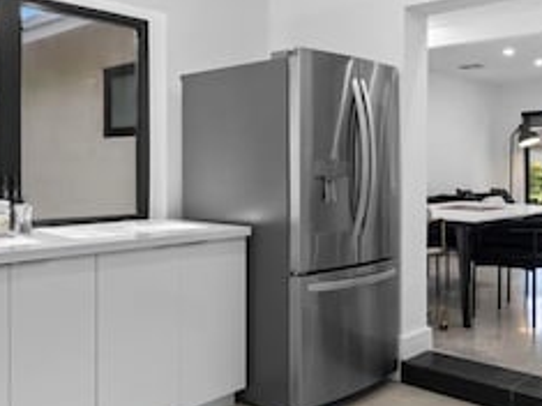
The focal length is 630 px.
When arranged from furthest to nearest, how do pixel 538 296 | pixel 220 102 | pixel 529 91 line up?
pixel 529 91 → pixel 538 296 → pixel 220 102

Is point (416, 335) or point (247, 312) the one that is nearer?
point (247, 312)

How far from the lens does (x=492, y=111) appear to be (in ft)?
39.0

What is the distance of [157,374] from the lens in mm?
2927

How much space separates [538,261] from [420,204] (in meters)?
1.70

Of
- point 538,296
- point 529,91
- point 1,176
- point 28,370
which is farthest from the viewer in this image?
point 529,91

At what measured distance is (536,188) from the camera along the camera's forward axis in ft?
39.0

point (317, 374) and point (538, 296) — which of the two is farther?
point (538, 296)

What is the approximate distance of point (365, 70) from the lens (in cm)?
355

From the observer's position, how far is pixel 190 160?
373 cm

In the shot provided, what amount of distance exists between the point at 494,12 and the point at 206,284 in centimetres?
527

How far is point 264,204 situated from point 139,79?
3.70 ft

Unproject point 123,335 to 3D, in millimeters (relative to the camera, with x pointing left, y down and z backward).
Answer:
(665, 577, -2757)

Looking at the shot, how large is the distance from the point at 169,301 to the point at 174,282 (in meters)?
0.09

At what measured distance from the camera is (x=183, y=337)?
3.06 m

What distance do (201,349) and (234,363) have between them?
0.89 feet

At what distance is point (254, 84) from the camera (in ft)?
11.0

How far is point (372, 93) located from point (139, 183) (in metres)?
1.44

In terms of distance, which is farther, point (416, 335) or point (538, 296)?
point (538, 296)

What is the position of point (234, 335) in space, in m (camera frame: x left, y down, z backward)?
(0.22, 0.68, -3.36)

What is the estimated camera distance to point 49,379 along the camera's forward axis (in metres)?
2.46

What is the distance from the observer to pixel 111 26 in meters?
3.64

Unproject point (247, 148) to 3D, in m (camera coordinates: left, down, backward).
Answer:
(0.15, -0.30, -3.40)
